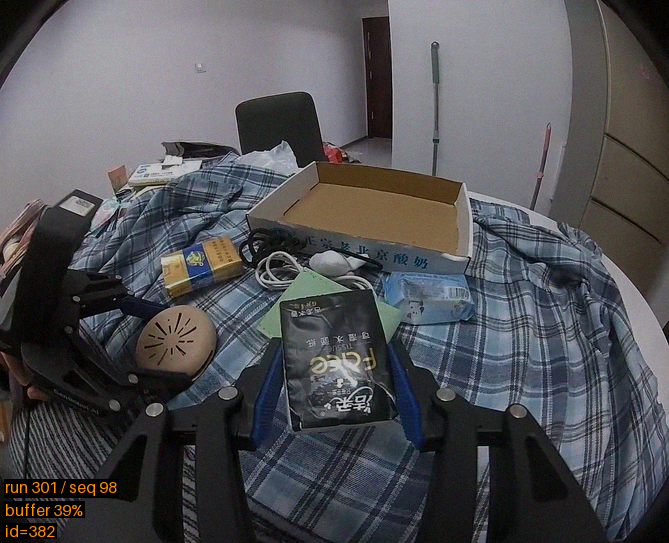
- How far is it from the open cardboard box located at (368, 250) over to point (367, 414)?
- about 17.0 centimeters
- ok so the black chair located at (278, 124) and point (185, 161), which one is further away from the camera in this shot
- the black chair located at (278, 124)
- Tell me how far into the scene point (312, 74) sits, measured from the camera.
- about 215.9 centimeters
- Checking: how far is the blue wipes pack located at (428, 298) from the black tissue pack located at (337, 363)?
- about 11.9 centimeters
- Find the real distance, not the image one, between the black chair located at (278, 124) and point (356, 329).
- about 110.1 centimeters
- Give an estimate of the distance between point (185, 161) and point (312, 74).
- about 259.6 centimeters
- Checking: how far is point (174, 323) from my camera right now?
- about 19.4 centimeters
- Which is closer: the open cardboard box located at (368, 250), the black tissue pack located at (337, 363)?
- the black tissue pack
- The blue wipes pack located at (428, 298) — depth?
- about 19.5 centimeters
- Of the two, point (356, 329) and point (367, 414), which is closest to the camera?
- point (367, 414)
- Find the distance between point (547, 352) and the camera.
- about 16.2 centimeters
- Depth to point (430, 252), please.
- about 21.5 centimeters
